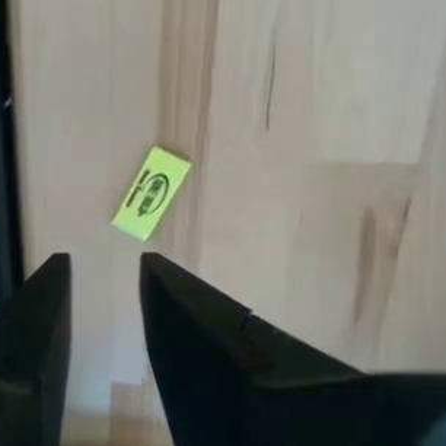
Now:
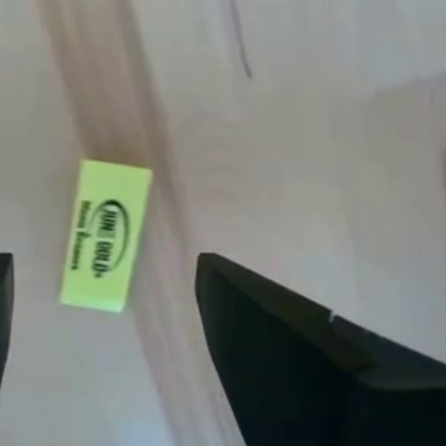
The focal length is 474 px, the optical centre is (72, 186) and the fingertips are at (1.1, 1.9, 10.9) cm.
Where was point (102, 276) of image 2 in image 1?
[142, 216]
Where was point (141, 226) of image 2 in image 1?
[174, 194]
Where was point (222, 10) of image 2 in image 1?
[264, 85]
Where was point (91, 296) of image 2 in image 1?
[131, 225]
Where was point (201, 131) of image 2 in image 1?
[227, 151]
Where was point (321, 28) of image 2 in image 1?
[317, 113]
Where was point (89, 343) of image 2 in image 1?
[120, 254]
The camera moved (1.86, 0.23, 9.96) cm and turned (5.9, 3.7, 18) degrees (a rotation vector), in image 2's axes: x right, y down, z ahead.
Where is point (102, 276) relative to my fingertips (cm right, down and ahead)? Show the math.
Same point in image 1: (142, 216)
Lens distortion: small
With the camera's turn undone = (142, 216) rotated by (-5.9, -3.7, -18) degrees = (125, 246)
Shift in y = 246 - 276 = -30 px
Pixels from centre = 246 - 186 = 60 px
Depth = (focal length * move down - pixels from centre * move ahead) / shift = (474 * 0.23 - 60 * 9.96) / (-30) = (109.02 - 597.6) / (-30) = -488.58 / (-30) = 16.3 cm
Right of the camera = (x - centre x) * depth / focal length = (102 - 72) * 16.3 / 474 = 1.0 cm
Down from the camera = (y - centre y) * depth / focal length = (276 - 186) * 16.3 / 474 = 3.1 cm
From the fingertips = (right, down, depth) - fingertips = (1.0, 3.1, 16.3) - (1.1, 1.9, 10.9) = (-0.1, 1.2, 5.4) cm
Between the fingers? no
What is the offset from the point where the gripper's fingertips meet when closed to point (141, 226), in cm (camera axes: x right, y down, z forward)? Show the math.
Same point in image 1: (174, 194)
Lens distortion: small
With the camera's turn undone = (174, 194) rotated by (-5.9, -3.7, -18) degrees = (148, 215)
Shift in y = 215 - 226 = -11 px
Pixels from centre = 215 - 186 = 29 px
Depth = (focal length * move down - pixels from centre * move ahead) / shift = (474 * 0.23 - 29 * 9.96) / (-11) = (109.02 - 288.84) / (-11) = -179.82 / (-11) = 16.3 cm
Right of the camera = (x - centre x) * depth / focal length = (141 - 72) * 16.3 / 474 = 2.4 cm
Down from the camera = (y - centre y) * depth / focal length = (226 - 186) * 16.3 / 474 = 1.4 cm
From the fingertips = (right, down, depth) - fingertips = (2.4, 1.4, 16.3) - (1.1, 1.9, 10.9) = (1.3, -0.5, 5.4) cm
Between the fingers? no
